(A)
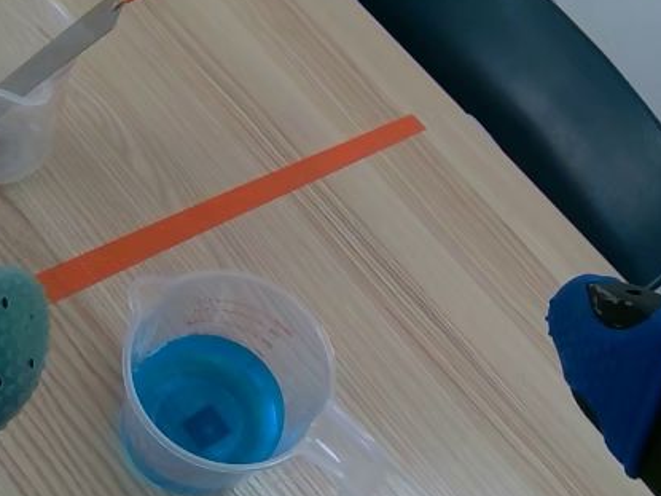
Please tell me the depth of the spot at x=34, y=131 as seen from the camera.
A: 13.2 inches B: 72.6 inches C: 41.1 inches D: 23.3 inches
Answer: A: 13.2 inches
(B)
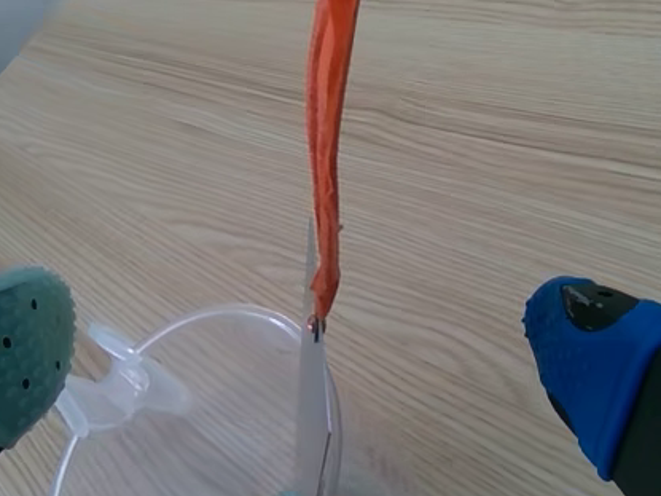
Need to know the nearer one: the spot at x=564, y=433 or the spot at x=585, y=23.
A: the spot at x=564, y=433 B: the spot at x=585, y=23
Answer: A: the spot at x=564, y=433
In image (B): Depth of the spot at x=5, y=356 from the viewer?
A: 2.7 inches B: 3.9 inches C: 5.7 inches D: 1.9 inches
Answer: B: 3.9 inches
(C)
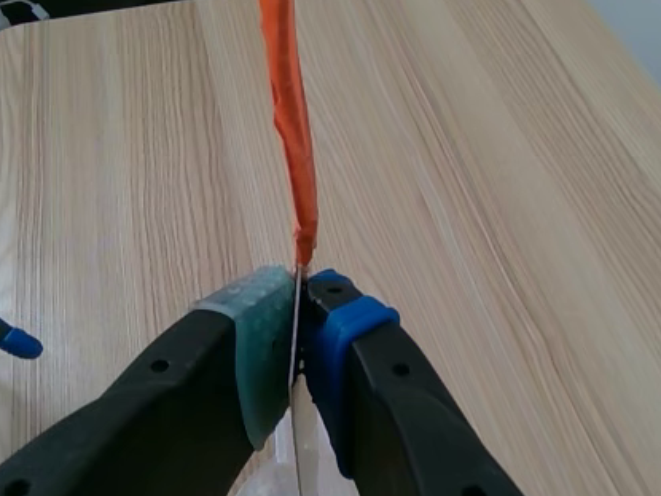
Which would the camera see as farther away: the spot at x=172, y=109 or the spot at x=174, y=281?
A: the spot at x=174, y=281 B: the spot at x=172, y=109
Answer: B: the spot at x=172, y=109
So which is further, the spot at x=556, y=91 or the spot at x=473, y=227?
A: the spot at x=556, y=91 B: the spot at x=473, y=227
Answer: A: the spot at x=556, y=91
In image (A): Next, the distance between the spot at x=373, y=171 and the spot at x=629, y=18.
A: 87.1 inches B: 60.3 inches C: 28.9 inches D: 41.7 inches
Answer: D: 41.7 inches
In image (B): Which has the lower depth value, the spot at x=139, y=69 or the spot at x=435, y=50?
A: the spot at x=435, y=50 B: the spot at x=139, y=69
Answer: A: the spot at x=435, y=50
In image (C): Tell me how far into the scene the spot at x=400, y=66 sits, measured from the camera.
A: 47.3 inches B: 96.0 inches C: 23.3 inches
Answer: C: 23.3 inches
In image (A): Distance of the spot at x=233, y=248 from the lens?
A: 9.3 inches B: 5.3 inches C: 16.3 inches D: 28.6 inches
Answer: C: 16.3 inches
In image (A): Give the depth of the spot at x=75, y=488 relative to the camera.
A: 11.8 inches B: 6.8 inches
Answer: A: 11.8 inches
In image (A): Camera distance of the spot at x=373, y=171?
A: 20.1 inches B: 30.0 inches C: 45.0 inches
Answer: A: 20.1 inches
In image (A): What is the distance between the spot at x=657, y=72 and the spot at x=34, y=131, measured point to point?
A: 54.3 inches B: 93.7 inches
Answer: A: 54.3 inches
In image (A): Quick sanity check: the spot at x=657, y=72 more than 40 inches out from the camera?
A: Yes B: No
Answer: A: Yes
